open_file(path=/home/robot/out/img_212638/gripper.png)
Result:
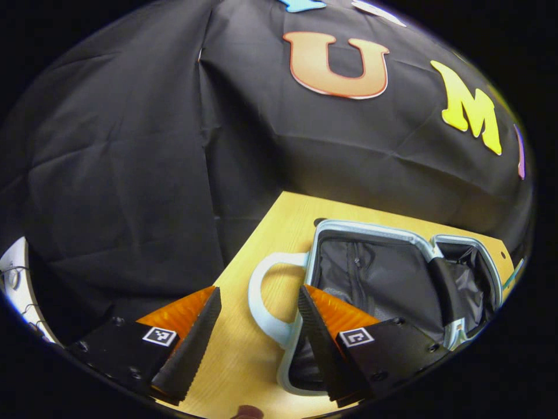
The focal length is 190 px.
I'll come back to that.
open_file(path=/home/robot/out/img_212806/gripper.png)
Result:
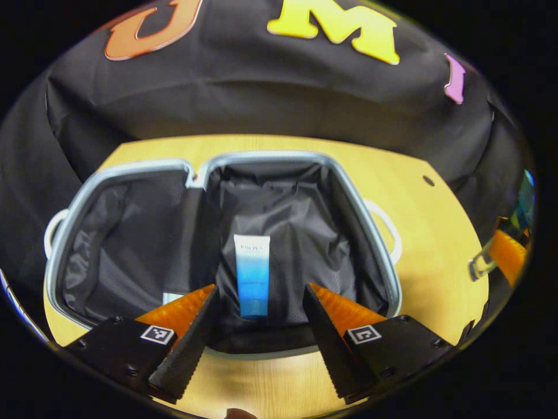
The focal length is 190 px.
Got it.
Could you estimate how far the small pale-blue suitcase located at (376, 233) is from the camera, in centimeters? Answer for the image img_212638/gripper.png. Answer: Approx. 28.0 centimetres
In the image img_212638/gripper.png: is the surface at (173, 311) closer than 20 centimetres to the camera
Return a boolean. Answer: True
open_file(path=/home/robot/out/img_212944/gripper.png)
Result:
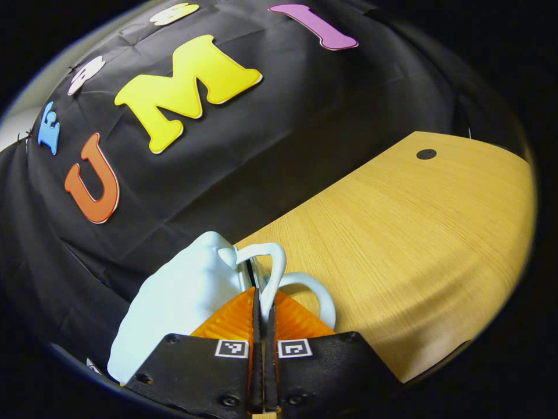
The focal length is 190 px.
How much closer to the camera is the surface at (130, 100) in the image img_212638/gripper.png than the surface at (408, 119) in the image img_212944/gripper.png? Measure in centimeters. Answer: 10.9 centimetres
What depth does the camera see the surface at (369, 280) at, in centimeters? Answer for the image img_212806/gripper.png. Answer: Approx. 19.4 centimetres
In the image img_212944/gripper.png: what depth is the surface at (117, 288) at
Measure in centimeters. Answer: Approx. 51.6 centimetres
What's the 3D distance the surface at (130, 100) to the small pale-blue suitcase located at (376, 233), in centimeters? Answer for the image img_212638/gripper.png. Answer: Approx. 66.2 centimetres
